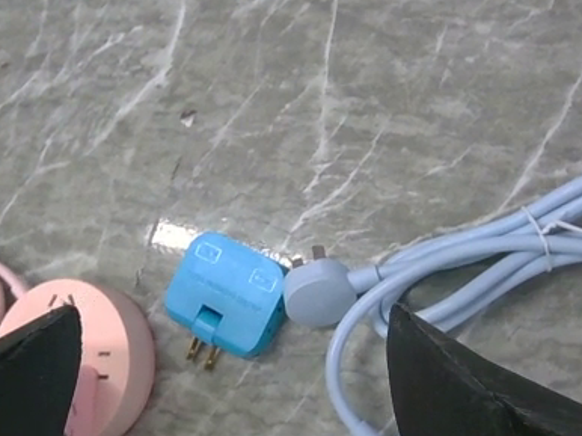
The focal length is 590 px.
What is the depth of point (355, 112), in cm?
34.0
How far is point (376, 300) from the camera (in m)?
0.28
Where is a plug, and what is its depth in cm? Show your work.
Pixel: (225, 296)
Endpoints: (173, 280), (275, 332)
Apparent size = sqrt((275 - 173)**2 + (332 - 280)**2) = 114 px
True size ~ 6.7 cm
Distance from the camera = focal length * true size / apparent size = 590 * 6.7 / 114 = 34.7 cm
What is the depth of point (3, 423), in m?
0.10
